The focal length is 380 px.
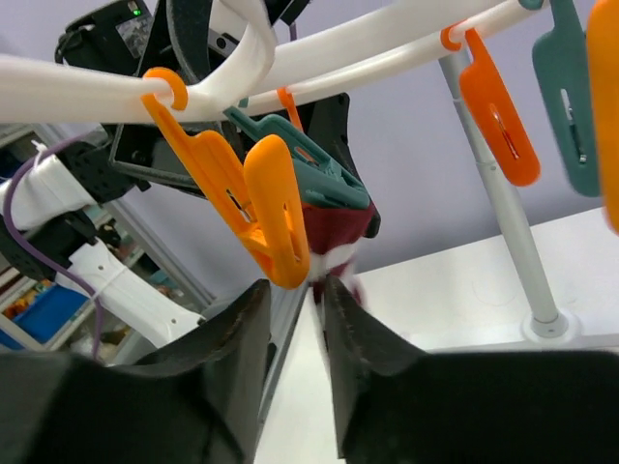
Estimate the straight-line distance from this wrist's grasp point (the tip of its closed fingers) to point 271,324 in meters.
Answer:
0.596

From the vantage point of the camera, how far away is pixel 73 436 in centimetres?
3.2

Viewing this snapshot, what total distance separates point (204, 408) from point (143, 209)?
85.8 cm

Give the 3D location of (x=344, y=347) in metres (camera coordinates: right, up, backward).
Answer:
(0.007, -0.024, -0.081)

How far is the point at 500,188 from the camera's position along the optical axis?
0.311 meters

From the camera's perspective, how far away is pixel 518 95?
0.516 metres

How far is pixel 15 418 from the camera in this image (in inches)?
1.21

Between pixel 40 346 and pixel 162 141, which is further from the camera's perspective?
pixel 40 346

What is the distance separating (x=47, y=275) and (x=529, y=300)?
56.6 cm

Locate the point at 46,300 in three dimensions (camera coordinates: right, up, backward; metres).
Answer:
(-0.967, -0.239, -1.382)

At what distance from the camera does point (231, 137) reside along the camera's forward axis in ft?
0.515

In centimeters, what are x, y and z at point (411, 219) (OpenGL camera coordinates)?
(17.6, 2.6, -67.3)

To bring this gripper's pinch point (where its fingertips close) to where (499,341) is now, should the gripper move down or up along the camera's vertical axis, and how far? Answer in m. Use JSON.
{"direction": "down", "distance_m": 0.105}

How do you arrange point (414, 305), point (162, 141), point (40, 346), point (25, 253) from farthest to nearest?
1. point (40, 346)
2. point (414, 305)
3. point (25, 253)
4. point (162, 141)

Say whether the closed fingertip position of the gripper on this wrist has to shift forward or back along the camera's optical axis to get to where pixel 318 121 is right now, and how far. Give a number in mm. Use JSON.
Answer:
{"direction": "forward", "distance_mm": 104}

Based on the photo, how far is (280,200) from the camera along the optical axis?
10.8 cm

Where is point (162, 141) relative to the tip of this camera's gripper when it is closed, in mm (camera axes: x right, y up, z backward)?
(-69, 65, -39)

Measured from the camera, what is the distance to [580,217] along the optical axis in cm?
54.5

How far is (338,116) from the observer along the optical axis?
10.11 inches

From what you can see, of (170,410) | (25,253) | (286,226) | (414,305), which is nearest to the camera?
(170,410)

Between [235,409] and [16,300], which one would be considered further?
[16,300]

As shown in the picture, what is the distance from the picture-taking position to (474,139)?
0.291 meters

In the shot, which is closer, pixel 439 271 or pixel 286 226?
pixel 286 226

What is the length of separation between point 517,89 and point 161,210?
0.697 m

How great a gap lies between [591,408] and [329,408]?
1.727 ft

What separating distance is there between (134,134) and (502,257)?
53.5 cm

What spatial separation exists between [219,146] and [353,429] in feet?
0.290
